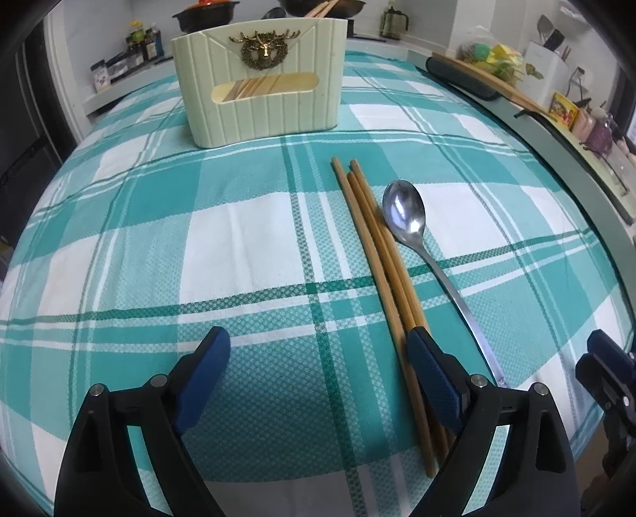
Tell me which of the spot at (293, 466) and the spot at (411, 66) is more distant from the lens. the spot at (411, 66)
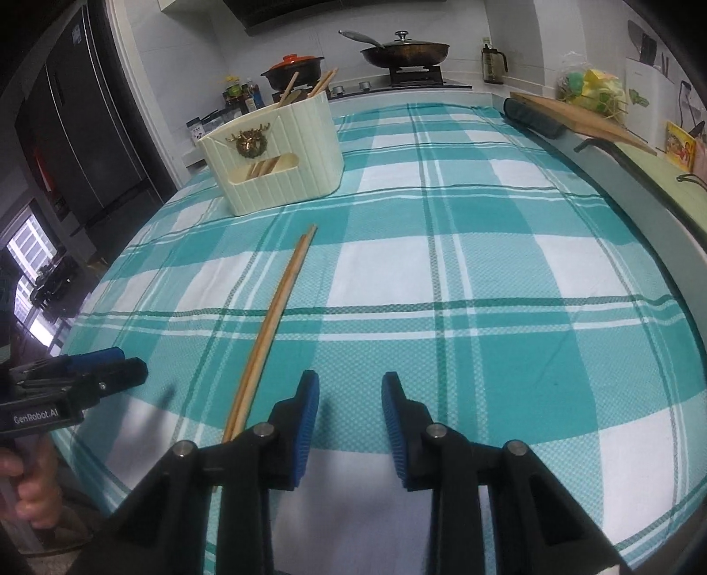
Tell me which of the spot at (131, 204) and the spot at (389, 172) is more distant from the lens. the spot at (131, 204)
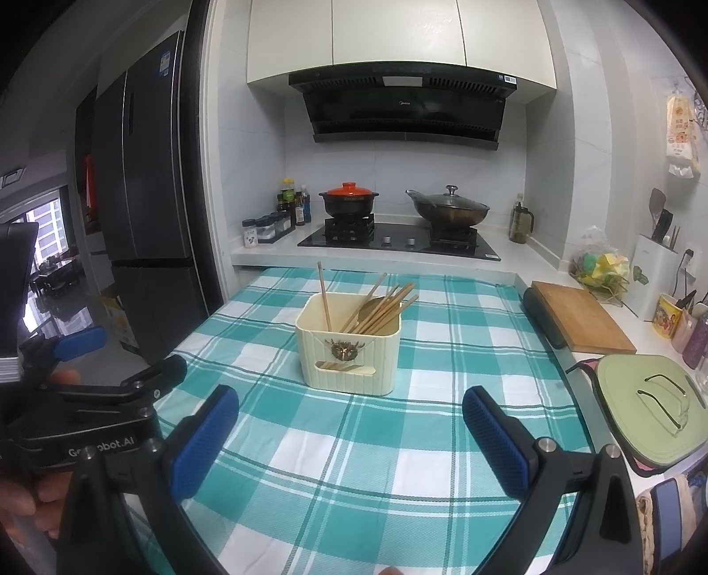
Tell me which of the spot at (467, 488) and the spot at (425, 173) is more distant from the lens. the spot at (425, 173)
